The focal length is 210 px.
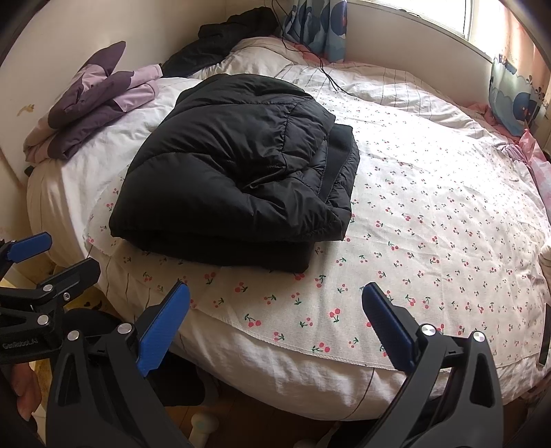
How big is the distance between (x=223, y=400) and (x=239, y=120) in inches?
27.94

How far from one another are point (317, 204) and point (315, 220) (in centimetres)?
1.7

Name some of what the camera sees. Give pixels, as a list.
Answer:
- thin black cable (322, 69)

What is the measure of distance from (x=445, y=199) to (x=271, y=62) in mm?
803

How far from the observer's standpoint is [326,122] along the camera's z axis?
0.910 feet

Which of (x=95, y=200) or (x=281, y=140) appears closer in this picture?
(x=281, y=140)

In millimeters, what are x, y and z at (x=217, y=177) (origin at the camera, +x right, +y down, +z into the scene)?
(-54, -45, 194)

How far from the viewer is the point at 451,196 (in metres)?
0.335

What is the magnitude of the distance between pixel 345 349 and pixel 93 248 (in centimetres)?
39.6

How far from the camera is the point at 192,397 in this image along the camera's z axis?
1.070 ft

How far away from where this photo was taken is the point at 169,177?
18.3 centimetres

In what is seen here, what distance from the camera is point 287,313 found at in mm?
220

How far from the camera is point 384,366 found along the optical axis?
176mm

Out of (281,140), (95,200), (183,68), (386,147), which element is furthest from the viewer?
(183,68)

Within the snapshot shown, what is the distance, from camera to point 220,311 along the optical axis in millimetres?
218

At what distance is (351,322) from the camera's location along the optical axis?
8.38 inches

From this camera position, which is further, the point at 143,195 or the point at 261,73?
the point at 261,73

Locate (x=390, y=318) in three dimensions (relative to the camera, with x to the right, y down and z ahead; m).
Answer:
(0.052, 0.042, 0.078)
